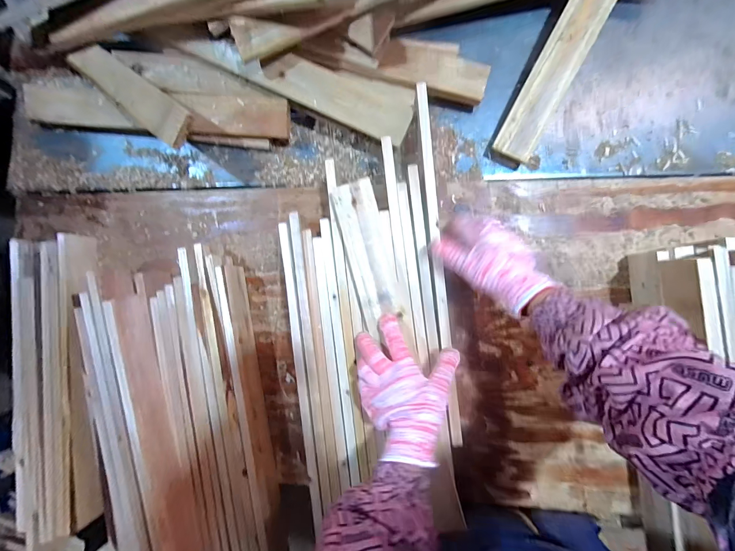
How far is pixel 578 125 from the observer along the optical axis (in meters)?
0.52

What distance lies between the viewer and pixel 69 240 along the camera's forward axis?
1.838 ft

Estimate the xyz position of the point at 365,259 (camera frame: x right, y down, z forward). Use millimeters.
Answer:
(-3, -24, 465)

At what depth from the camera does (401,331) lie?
42.7cm

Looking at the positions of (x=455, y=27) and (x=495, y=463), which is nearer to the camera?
(x=495, y=463)

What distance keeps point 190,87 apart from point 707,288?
2.629ft

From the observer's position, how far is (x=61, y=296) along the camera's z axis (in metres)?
0.54

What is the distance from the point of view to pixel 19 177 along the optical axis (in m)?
0.64

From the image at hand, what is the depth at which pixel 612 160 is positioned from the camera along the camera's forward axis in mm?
513

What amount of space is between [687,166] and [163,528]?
94.1 centimetres

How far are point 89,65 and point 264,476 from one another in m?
0.77

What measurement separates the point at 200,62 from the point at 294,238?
0.36 meters

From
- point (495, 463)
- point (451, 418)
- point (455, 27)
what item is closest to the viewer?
point (451, 418)

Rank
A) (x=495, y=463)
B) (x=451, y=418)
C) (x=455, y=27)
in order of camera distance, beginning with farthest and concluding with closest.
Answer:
(x=455, y=27) → (x=495, y=463) → (x=451, y=418)

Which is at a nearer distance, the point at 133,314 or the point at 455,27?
the point at 133,314

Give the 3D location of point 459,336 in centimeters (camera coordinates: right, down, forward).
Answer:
(14.6, 9.7, 51.0)

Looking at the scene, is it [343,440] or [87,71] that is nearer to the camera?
[343,440]

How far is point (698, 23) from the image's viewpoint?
20.23 inches

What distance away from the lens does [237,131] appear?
1.839 feet

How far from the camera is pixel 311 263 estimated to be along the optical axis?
1.601 ft

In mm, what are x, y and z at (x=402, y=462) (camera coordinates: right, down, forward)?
(40, 210, 361)

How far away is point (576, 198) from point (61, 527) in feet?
3.23

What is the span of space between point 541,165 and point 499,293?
0.907ft
